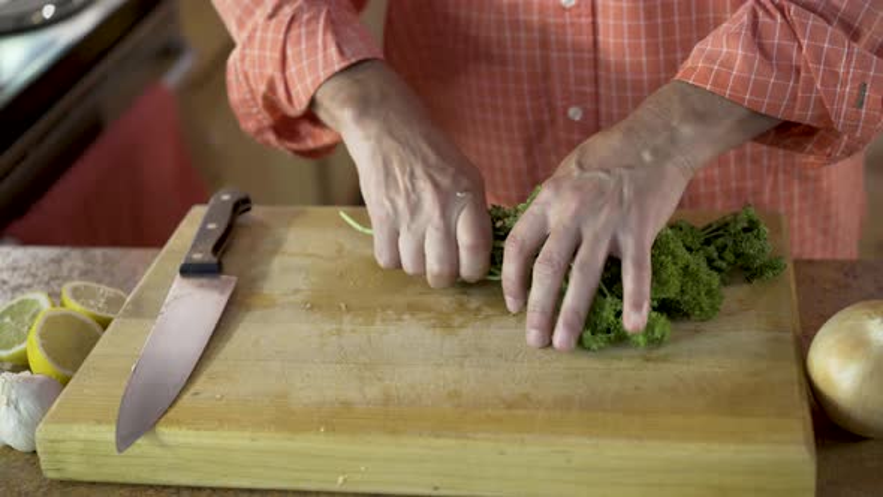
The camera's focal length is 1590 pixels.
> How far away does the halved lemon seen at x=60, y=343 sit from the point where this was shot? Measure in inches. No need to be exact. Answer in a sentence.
The distance from the camera to the halved lemon seen at x=60, y=343 is 54 inches.
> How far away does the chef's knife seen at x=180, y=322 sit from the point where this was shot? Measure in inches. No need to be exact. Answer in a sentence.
The distance from the camera to the chef's knife seen at x=180, y=322 is 54 inches.
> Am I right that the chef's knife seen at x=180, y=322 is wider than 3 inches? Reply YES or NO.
NO
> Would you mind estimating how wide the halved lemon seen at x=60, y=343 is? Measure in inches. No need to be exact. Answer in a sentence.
The width across the halved lemon seen at x=60, y=343 works out to 2 inches.
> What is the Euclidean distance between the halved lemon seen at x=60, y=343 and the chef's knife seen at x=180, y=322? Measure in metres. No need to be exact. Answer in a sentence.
The halved lemon seen at x=60, y=343 and the chef's knife seen at x=180, y=322 are 0.11 metres apart.
